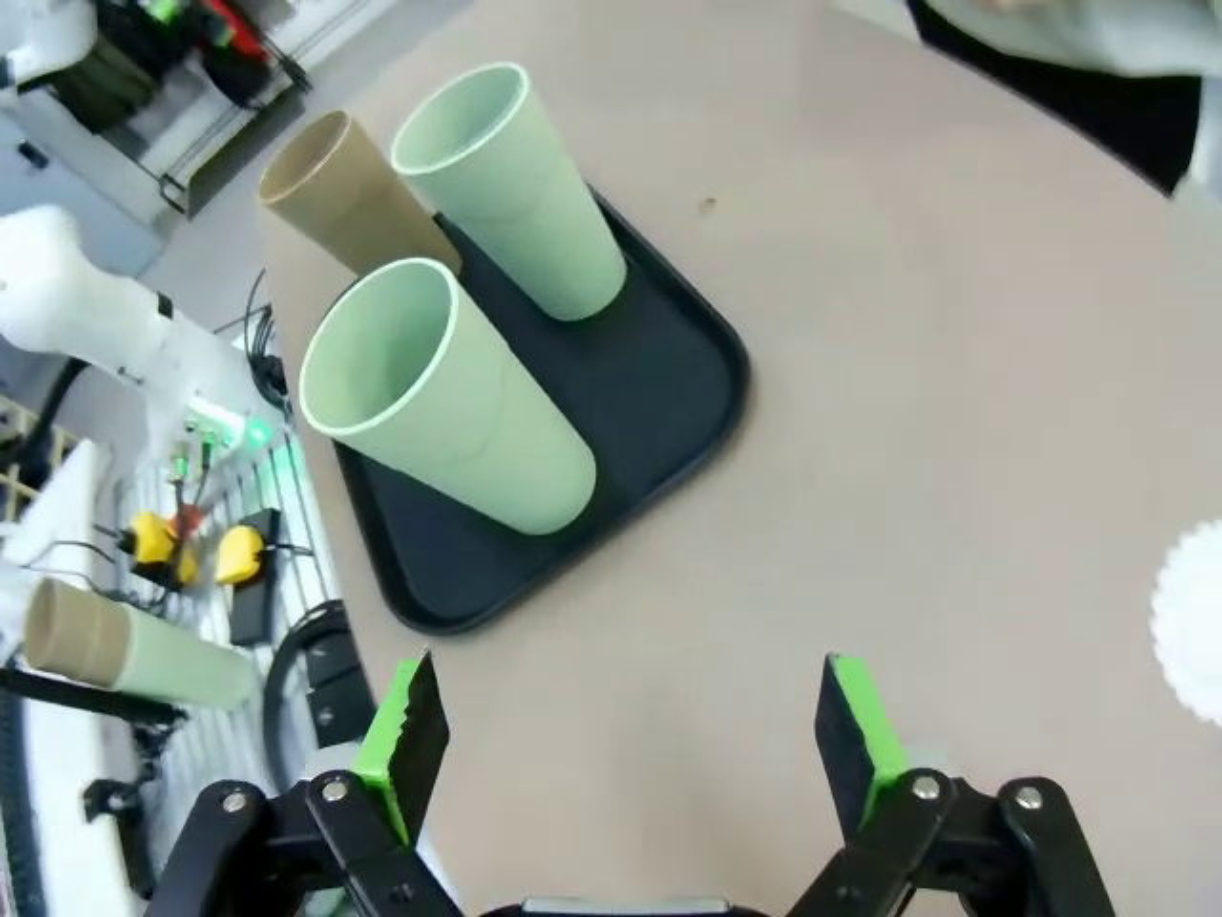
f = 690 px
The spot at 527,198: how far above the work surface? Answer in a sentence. Its height is 11.4 cm.
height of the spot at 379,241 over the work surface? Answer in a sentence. Its height is 8.2 cm.
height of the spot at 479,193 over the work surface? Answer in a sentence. It's 13.3 cm up.
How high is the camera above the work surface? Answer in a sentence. It's 33.1 cm up.
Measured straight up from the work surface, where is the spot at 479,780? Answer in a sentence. Its height is 0.0 cm.
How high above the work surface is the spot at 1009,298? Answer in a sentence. Its height is 0.0 cm.
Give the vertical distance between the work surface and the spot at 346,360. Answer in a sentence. It's 14.2 cm up.
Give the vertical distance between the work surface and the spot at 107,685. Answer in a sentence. Its height is 2.6 cm.
